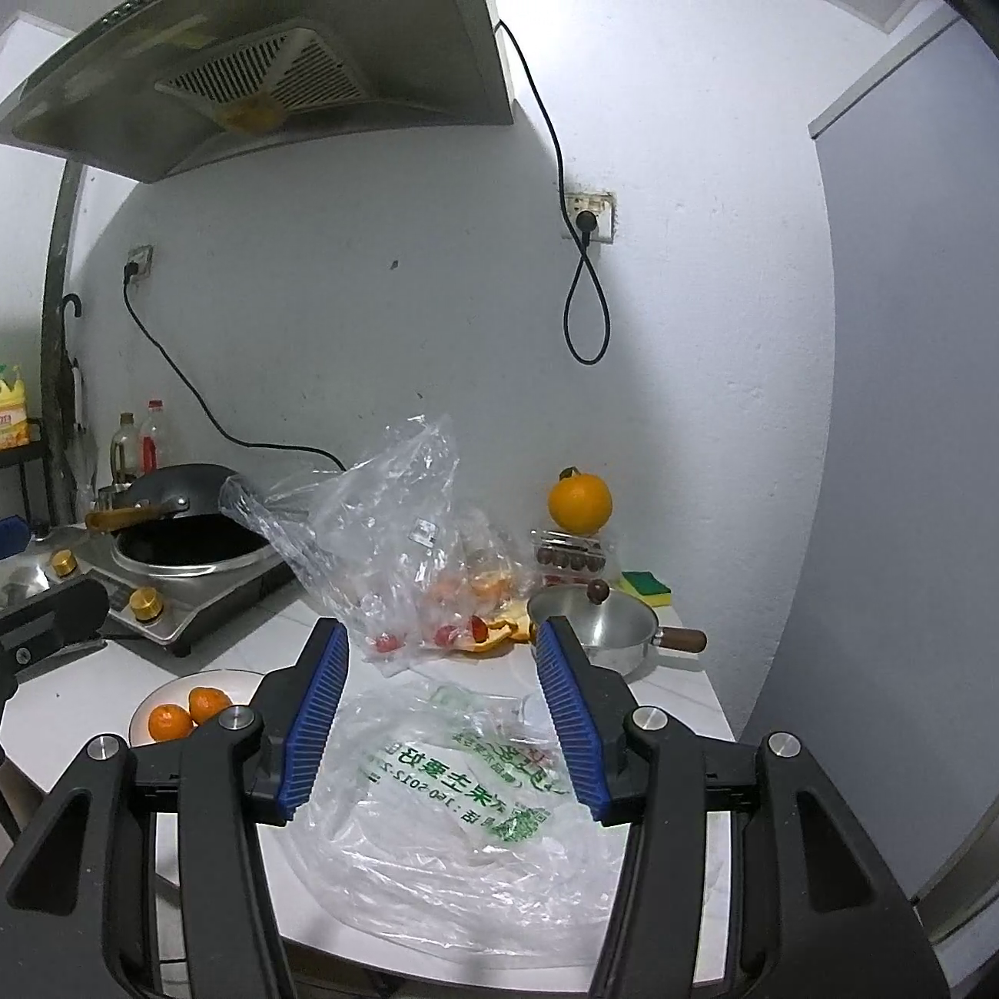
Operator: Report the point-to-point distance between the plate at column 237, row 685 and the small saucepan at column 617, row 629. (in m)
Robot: 0.448
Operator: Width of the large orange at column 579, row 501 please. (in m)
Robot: 0.094
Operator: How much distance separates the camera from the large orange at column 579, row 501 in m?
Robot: 0.655
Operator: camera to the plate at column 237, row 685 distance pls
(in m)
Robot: 0.435
